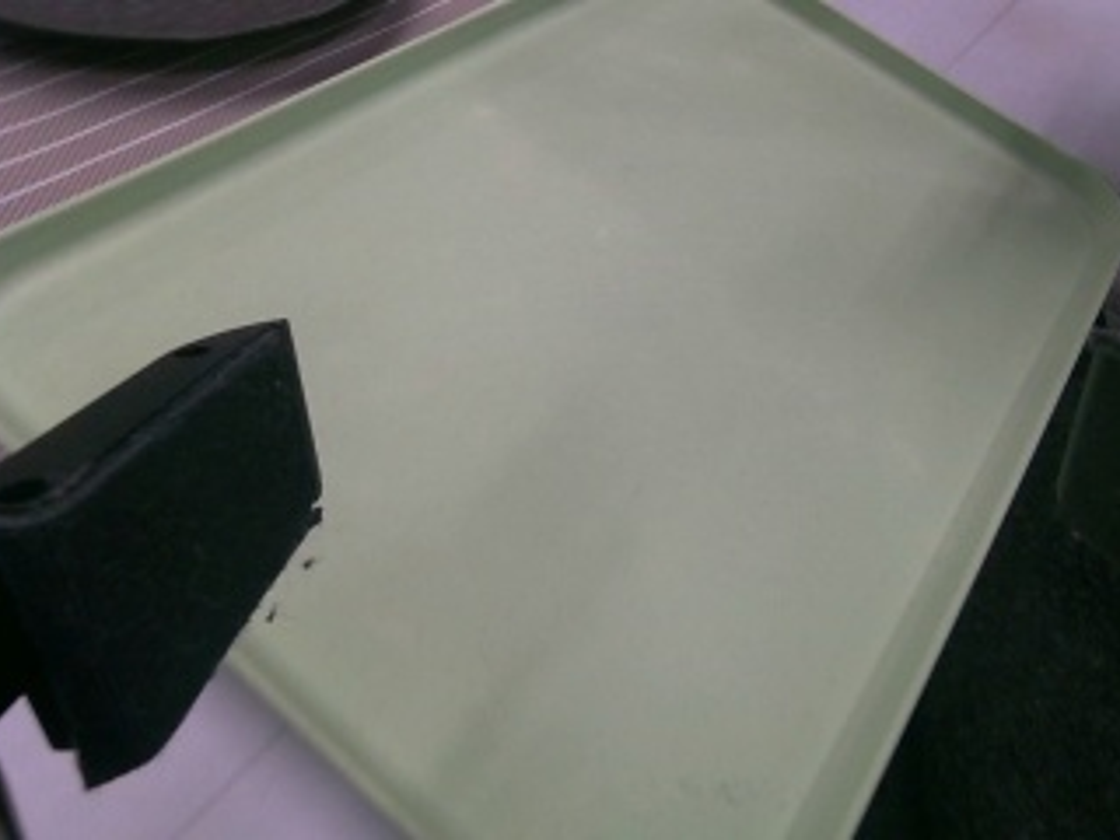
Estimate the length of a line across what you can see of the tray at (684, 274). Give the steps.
Physical span ≈ 26.9 cm
Edges: (189, 152), (950, 625)
Span in the image = √((950 - 189)² + (625 - 152)²) = 896 px
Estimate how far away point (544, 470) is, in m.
0.216
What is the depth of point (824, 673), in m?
0.202
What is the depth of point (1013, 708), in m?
0.235
